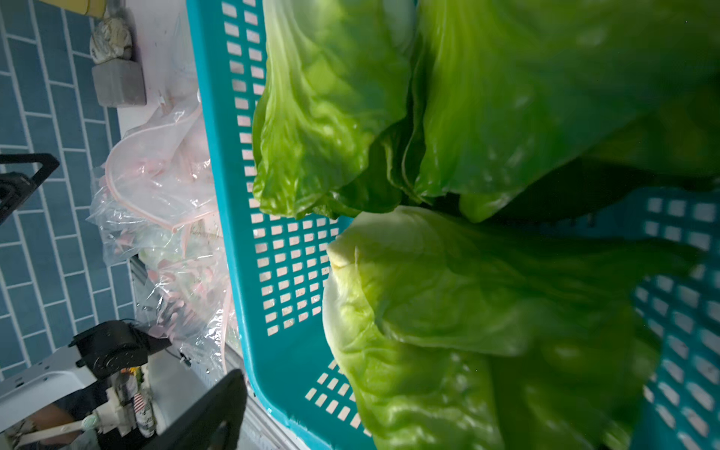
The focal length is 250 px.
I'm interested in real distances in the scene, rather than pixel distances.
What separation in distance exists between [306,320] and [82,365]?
0.48 m

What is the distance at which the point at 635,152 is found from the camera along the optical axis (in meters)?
0.06

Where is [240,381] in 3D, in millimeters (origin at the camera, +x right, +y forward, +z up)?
(-44, 91, -49)

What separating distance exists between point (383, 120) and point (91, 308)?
0.97 m

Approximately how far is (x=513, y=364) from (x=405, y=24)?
0.14 m

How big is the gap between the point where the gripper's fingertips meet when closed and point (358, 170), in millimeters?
74

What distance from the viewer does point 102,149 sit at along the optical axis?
607 millimetres

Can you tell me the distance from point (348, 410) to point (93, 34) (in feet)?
2.33

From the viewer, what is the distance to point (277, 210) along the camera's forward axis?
0.12 metres

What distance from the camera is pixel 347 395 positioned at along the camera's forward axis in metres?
0.18

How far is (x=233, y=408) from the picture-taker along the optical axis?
0.09 m

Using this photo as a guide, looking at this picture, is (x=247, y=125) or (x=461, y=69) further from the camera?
(x=247, y=125)

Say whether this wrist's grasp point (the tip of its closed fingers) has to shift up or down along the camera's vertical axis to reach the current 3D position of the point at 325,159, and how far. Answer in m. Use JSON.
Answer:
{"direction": "up", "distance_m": 0.079}

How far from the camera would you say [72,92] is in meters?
0.55

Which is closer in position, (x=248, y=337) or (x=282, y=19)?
(x=282, y=19)

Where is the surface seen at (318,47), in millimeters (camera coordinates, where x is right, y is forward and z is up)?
(-19, 109, 75)

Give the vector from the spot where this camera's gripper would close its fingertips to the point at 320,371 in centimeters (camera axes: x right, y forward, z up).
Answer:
(-3.6, 10.9, -5.3)

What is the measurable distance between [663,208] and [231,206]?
0.24m

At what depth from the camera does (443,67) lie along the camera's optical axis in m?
0.09

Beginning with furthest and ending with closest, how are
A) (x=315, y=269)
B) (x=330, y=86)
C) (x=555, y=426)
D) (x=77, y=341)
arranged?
(x=77, y=341) → (x=315, y=269) → (x=330, y=86) → (x=555, y=426)

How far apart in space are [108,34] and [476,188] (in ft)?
2.17

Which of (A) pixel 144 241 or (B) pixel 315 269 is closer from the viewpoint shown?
(B) pixel 315 269

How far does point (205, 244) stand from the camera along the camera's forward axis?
16.69 inches

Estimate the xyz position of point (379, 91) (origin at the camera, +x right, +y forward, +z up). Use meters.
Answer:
(0.006, 0.097, 0.051)

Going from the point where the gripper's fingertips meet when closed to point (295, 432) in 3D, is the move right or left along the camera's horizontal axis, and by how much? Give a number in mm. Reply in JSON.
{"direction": "left", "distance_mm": 49}

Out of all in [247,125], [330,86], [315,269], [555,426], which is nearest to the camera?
[555,426]

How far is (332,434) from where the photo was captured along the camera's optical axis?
16.2 cm
